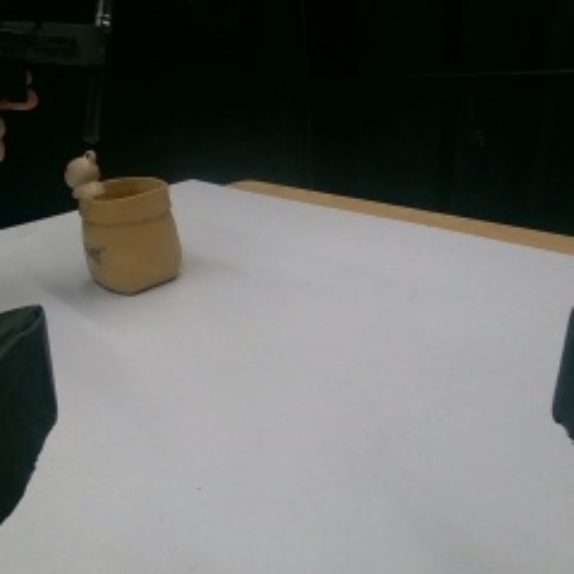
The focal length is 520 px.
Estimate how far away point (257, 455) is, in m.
0.234
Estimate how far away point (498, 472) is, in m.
0.214
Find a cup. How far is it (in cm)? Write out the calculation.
Location: (130, 233)
Endpoints: (85, 244), (174, 226)
Span in pixels = sqrt((174 - 85)^2 + (244 - 226)^2) = 91 px
Actual span: about 7.0 cm
Distance from the camera = focal length * actual span / span in pixels = 520 * 7.0 / 91 = 40.0 cm
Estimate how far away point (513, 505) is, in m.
0.198
